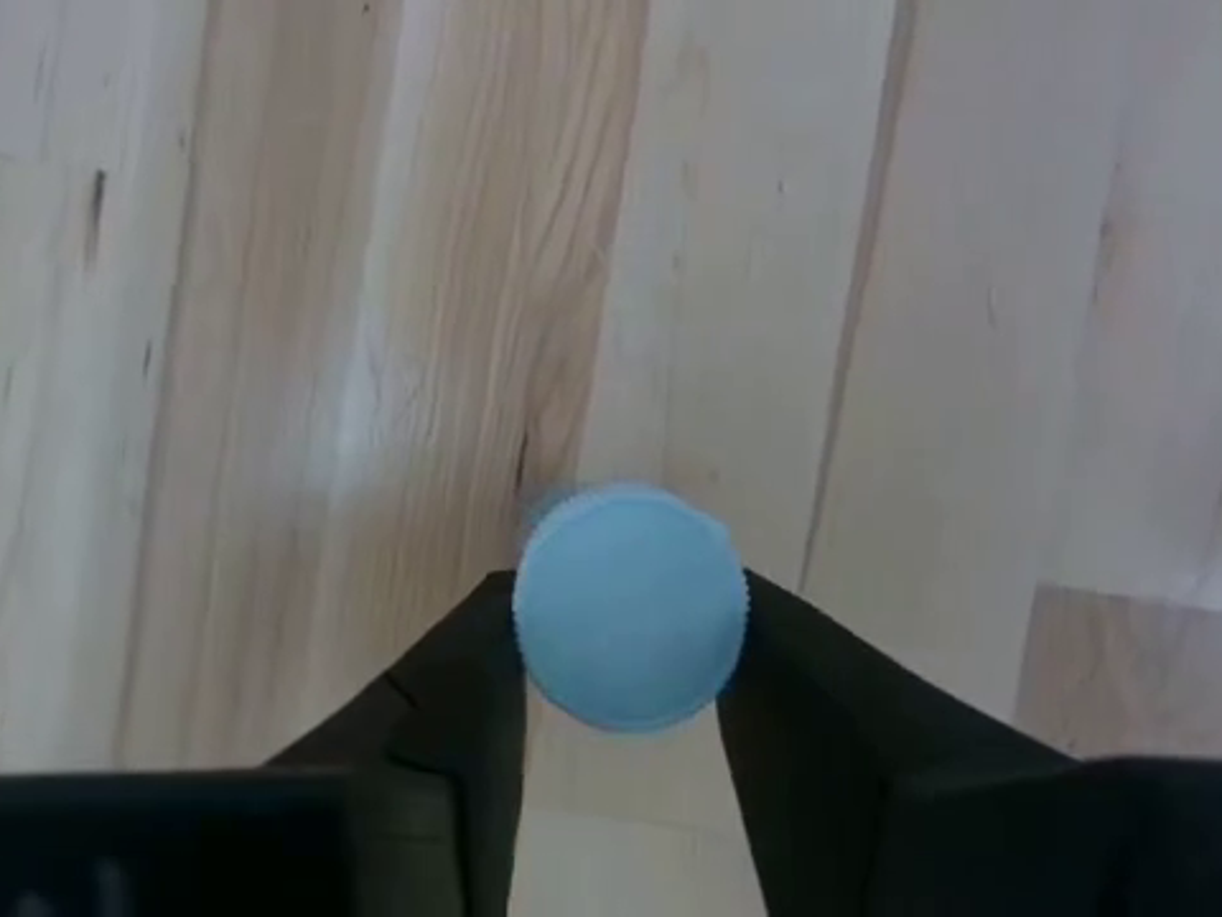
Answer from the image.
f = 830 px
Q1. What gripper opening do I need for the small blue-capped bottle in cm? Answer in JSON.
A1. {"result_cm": 2.5}

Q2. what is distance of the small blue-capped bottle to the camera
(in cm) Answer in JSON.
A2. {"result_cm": 8.6}

